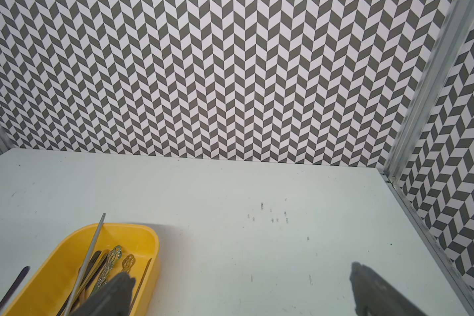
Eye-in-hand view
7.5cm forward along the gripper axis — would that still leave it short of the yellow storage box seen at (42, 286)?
yep
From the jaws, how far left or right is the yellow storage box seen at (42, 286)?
27.5cm left
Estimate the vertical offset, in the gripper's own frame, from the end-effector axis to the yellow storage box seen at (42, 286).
22.8cm down
